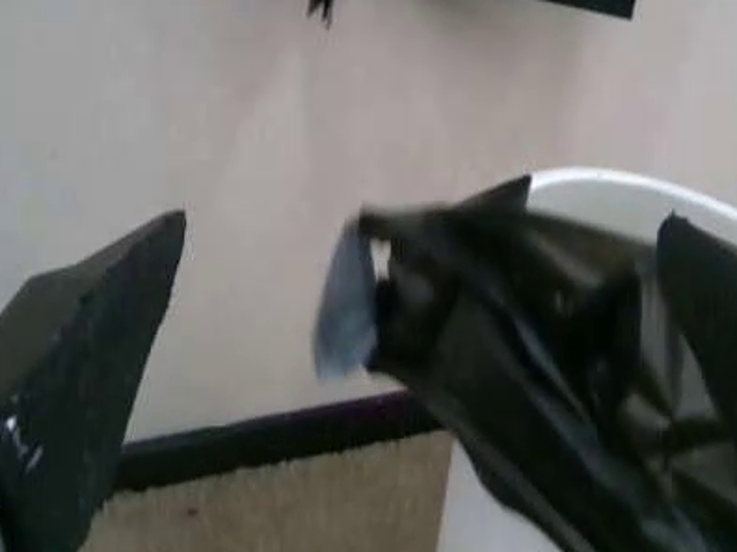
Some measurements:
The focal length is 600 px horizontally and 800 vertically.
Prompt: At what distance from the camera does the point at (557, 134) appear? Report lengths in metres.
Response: 0.605

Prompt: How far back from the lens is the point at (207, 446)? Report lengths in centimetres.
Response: 62.8

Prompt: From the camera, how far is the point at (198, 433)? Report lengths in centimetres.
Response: 62.9

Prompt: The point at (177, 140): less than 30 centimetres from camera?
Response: no

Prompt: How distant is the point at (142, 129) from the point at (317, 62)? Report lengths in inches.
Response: 5.7

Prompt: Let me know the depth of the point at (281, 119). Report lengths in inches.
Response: 19.9

